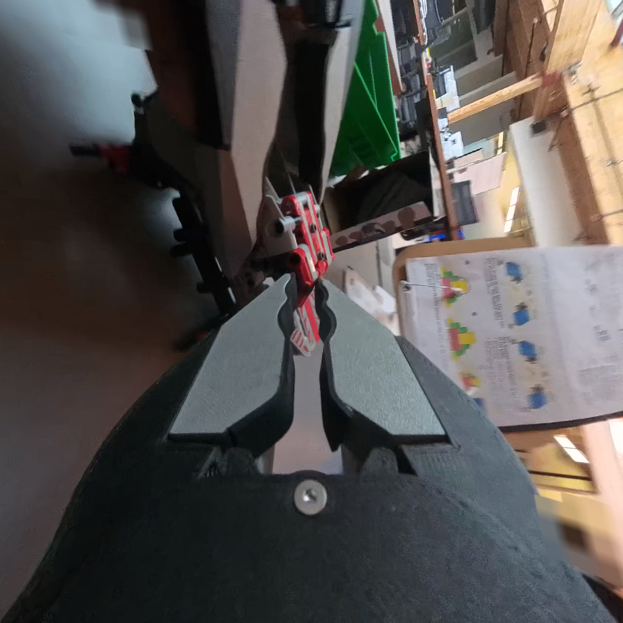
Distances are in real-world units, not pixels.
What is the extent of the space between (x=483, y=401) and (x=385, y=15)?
93.0cm

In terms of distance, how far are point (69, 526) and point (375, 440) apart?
6.1 centimetres

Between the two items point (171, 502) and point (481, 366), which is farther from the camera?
point (481, 366)

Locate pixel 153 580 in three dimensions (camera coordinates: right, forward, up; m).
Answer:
(-0.023, 0.041, -0.039)

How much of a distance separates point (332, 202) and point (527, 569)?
0.428 m

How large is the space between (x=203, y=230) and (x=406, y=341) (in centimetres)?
12.2

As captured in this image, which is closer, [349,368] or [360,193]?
[349,368]

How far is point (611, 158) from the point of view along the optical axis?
193.62 inches

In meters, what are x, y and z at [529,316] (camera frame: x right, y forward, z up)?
(0.357, 0.460, -0.007)

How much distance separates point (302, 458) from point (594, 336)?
53.4cm

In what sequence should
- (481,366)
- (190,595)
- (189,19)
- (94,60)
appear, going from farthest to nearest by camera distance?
(481,366), (94,60), (189,19), (190,595)

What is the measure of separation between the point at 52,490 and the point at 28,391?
0.142 feet

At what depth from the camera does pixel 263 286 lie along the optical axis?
152 mm

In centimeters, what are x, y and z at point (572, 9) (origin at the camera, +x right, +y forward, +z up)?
(423.6, 443.1, 491.0)

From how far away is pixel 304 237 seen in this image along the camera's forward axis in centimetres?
14.5

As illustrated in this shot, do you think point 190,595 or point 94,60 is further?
point 94,60

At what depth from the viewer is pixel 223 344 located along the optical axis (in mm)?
90

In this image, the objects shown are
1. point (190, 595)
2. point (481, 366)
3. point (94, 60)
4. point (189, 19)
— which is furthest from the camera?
point (481, 366)

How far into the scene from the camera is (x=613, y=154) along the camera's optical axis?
489.2cm

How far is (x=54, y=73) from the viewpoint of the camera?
0.440 feet

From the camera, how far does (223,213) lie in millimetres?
111

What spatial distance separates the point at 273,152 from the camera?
0.151m

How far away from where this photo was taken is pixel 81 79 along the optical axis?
144 mm
